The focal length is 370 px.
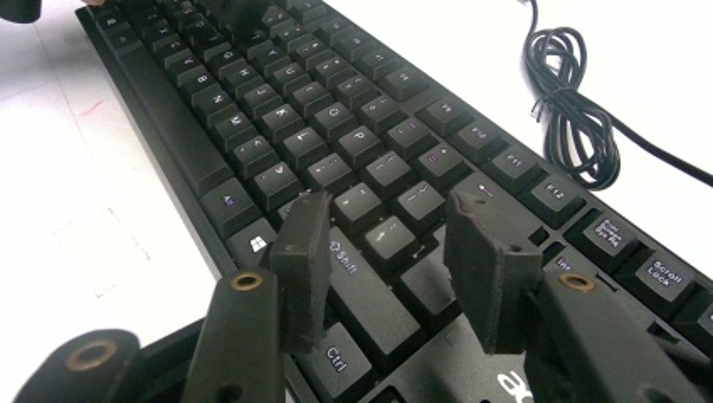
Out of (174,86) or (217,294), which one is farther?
(174,86)

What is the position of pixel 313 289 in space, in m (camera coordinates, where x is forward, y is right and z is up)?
(0.076, -0.009, -0.018)

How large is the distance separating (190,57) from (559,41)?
21.1 centimetres

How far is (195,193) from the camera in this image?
14.7cm

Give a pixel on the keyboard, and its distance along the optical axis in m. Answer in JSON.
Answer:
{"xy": [278, 93], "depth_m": 0.180}

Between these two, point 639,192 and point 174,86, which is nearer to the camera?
point 639,192

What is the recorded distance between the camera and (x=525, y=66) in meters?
0.21

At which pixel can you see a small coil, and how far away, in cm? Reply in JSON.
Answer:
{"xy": [570, 108], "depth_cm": 17.4}

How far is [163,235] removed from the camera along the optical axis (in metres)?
0.15

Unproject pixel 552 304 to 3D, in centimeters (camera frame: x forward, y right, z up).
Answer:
(6.3, 3.4, -1.8)

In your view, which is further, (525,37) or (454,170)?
(525,37)

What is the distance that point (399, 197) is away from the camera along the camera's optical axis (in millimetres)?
136

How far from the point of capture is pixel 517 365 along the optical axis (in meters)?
0.11

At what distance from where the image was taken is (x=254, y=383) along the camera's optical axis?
1.94 inches

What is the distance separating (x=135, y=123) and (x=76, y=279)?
88 millimetres

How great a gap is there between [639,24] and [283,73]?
0.773ft

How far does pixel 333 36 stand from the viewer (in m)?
0.20

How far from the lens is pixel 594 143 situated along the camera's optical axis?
0.494 feet

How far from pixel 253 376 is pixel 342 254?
0.250 feet
